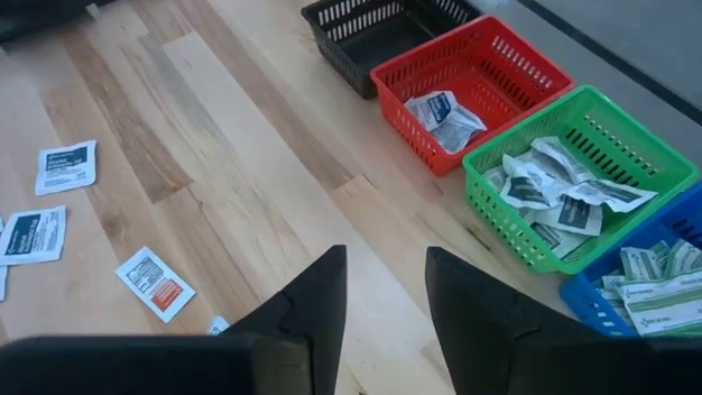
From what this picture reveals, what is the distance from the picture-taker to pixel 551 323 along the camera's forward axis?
61 millimetres

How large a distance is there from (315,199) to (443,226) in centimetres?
11.6

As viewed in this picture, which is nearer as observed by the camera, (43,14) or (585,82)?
(43,14)

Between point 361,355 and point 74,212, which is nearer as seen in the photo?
point 361,355

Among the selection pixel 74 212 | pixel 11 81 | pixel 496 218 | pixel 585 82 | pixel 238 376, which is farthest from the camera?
pixel 585 82

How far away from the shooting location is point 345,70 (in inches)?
14.42

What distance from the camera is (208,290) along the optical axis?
0.954 ft

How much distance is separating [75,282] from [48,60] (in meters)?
0.270

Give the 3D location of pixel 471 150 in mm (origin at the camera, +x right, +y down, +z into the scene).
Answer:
(95, -37, 287)

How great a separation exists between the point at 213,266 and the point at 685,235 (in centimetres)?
39.7

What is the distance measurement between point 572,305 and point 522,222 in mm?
87

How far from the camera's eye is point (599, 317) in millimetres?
255

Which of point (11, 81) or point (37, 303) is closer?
point (37, 303)

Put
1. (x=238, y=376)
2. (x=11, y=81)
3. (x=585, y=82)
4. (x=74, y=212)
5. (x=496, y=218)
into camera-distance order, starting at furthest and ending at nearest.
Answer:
(x=585, y=82)
(x=11, y=81)
(x=74, y=212)
(x=496, y=218)
(x=238, y=376)

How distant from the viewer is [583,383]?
1.73 inches

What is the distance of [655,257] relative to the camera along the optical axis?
29.5 cm

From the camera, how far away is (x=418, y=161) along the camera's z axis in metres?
0.349

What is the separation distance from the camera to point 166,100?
377mm

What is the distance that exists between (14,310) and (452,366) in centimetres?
34.8

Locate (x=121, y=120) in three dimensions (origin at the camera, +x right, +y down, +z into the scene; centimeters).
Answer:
(-23.1, -7.7, 36.5)

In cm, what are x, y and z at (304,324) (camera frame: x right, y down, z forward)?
(-0.8, 2.2, 6.2)

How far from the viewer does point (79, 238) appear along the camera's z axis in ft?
1.010

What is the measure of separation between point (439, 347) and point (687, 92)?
2.024 metres
